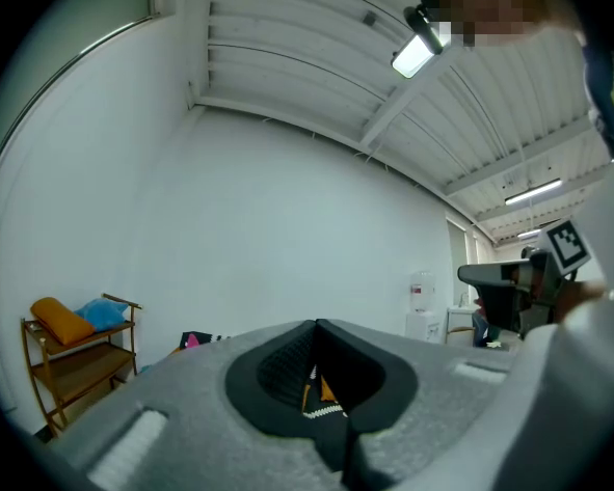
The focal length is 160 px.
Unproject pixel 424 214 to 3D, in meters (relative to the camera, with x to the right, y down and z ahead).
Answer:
(1.768, -0.479, 1.995)

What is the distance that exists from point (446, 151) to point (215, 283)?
293.9cm

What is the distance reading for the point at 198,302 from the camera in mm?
964

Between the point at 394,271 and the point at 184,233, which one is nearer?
the point at 184,233

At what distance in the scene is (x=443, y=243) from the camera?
2043 mm

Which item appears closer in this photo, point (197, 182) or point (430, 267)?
point (197, 182)

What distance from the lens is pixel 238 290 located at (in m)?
1.072

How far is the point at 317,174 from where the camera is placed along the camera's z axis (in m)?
1.493

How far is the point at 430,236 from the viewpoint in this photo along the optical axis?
1937mm

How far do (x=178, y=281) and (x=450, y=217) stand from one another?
402.6cm

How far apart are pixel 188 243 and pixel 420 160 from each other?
2806mm

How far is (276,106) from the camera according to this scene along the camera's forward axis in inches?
50.09

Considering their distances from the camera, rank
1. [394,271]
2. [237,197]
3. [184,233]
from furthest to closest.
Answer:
[394,271] > [237,197] > [184,233]

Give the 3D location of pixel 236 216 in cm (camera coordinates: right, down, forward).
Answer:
(-55.4, -22.7, 117.3)

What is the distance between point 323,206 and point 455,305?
9.086 ft

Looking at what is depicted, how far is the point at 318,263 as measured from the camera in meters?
1.306

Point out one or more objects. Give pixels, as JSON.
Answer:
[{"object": "lit strip light", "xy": [416, 50]}, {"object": "ribbed white ceiling", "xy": [297, 56]}]

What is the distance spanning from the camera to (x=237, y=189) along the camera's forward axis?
1215 mm
